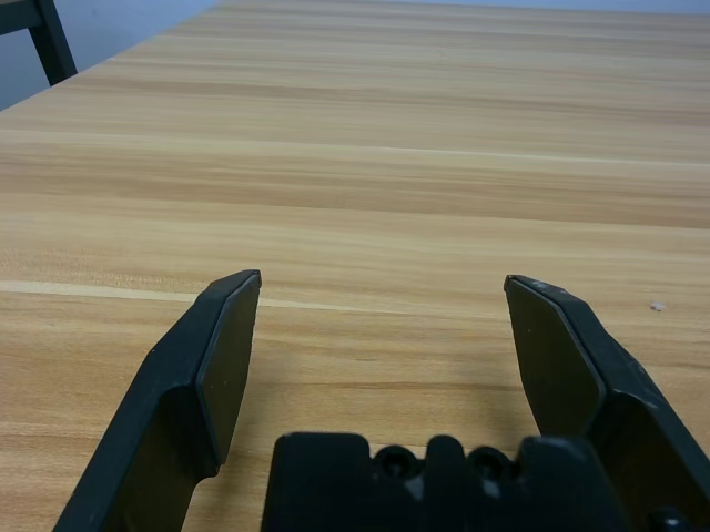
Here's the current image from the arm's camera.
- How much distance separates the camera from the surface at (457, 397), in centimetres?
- That's 14.6 centimetres.
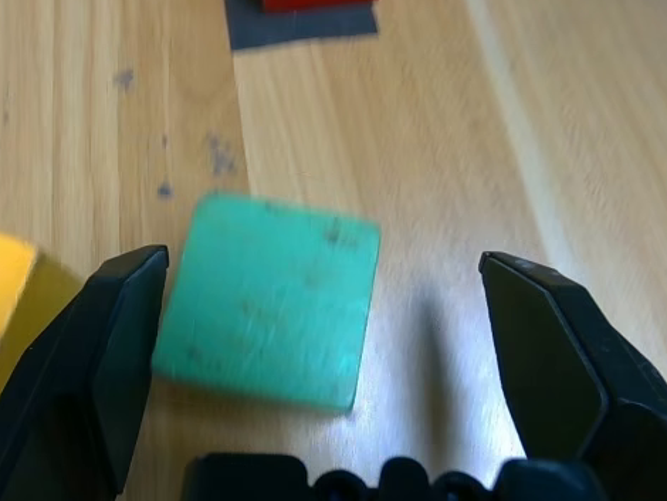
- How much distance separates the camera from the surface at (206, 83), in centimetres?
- That's 17.4 centimetres.
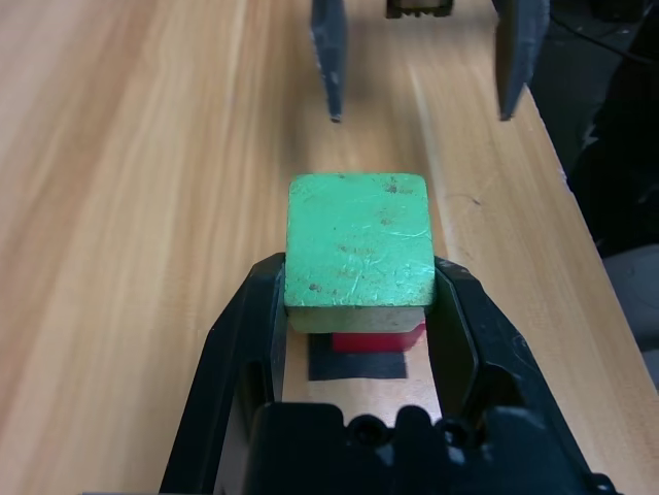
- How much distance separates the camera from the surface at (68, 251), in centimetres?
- That's 22.4 centimetres.
